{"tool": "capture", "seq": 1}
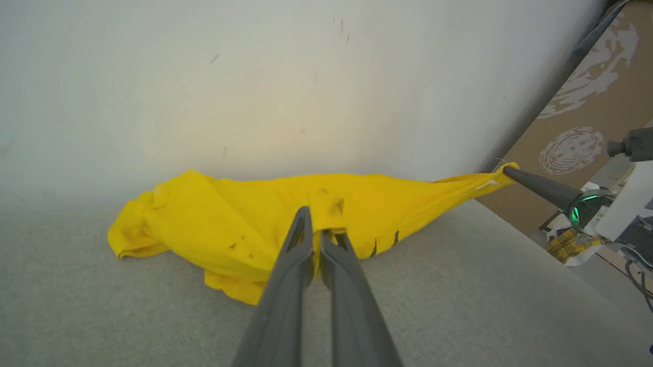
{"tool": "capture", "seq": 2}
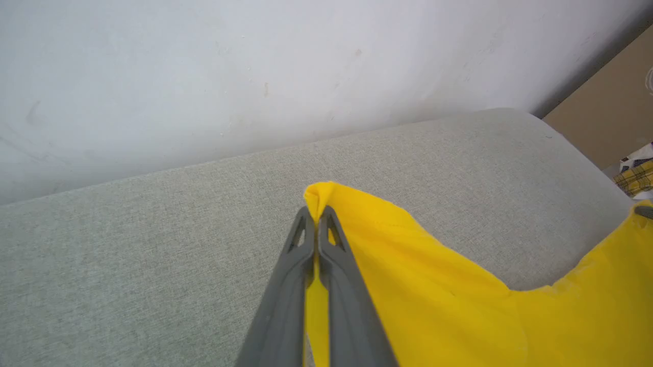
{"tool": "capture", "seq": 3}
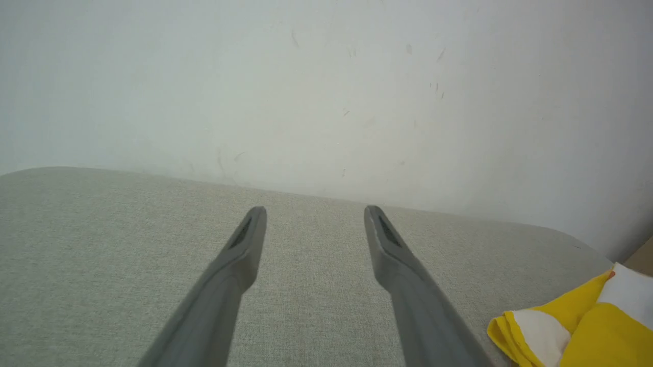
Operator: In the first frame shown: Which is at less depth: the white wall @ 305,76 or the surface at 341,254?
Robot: The surface at 341,254
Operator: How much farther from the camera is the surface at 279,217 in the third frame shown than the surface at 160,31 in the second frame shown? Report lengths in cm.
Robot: 12.5 cm
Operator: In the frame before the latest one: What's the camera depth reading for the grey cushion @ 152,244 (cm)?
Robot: 17.3 cm
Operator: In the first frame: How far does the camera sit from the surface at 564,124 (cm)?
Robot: 71.6 cm
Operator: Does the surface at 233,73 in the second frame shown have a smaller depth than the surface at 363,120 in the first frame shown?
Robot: Yes
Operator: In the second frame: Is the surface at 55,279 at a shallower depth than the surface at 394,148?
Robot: Yes
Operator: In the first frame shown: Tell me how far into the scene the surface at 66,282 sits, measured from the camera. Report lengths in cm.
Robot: 16.3 cm
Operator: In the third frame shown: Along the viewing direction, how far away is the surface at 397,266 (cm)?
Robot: 7.4 cm
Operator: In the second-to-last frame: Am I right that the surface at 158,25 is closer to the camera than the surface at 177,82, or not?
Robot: Yes
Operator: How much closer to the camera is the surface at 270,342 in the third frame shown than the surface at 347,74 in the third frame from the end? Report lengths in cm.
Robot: 21.1 cm
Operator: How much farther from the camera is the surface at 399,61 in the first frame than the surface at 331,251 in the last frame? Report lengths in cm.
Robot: 14.4 cm
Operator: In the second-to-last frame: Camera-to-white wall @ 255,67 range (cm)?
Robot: 27.9 cm
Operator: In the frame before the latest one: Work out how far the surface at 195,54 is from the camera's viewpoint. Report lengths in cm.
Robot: 24.3 cm
